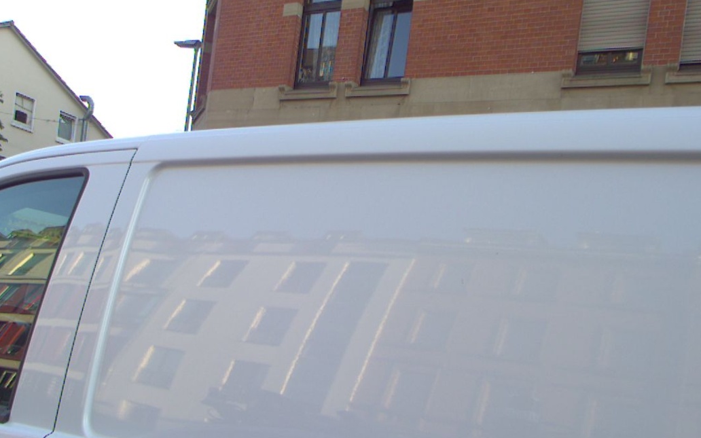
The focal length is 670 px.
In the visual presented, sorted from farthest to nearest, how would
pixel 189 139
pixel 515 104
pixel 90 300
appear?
1. pixel 90 300
2. pixel 189 139
3. pixel 515 104

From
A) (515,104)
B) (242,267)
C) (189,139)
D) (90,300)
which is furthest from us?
(90,300)

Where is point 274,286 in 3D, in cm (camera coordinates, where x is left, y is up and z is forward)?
(14, -12, 126)

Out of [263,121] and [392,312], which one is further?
[263,121]

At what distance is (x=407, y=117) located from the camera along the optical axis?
1262mm

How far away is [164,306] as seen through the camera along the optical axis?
1.43m

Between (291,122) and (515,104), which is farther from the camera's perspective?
(291,122)

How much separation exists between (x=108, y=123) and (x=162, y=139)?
0.53 ft

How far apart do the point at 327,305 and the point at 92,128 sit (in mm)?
634

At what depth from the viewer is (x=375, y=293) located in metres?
1.16

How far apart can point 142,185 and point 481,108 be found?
2.45ft

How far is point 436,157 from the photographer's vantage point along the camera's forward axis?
1.23 meters

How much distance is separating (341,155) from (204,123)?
0.31m

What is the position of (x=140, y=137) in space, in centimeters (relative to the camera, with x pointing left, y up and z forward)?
(43, 16, 138)

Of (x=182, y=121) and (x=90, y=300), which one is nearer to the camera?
(x=182, y=121)

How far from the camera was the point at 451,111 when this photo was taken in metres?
1.19

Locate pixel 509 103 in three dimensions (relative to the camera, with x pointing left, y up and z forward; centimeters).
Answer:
(-25, 17, 113)

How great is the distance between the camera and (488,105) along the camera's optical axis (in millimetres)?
1136

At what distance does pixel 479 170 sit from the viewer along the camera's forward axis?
1.21m

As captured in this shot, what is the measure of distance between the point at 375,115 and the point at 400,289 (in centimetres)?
31

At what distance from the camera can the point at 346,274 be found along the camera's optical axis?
1204mm

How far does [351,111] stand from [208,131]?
1.23 feet

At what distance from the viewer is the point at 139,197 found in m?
1.49
